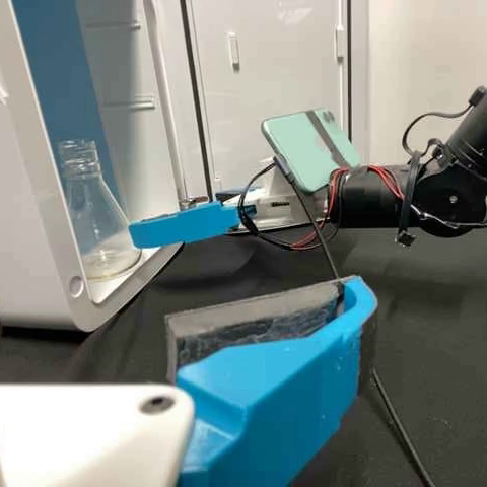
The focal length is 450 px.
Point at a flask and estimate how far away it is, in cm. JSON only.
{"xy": [89, 218], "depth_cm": 49.4}
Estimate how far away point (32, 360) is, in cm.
40.7
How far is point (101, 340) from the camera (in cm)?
43.0
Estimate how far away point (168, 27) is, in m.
0.556
